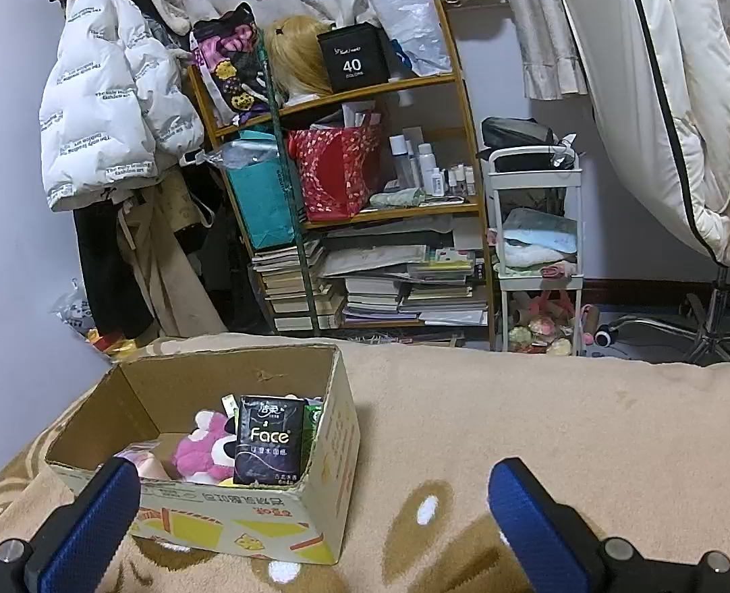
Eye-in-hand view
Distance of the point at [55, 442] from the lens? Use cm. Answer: 27.2 centimetres.
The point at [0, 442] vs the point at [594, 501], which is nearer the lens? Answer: The point at [594, 501].
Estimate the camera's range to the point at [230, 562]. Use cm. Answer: 27.8 centimetres.
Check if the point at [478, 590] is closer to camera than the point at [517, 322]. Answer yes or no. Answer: Yes.
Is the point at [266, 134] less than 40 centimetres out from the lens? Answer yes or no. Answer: No.
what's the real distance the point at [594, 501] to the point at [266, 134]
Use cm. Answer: 105.5 centimetres.
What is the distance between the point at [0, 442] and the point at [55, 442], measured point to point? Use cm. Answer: 110.8 centimetres.
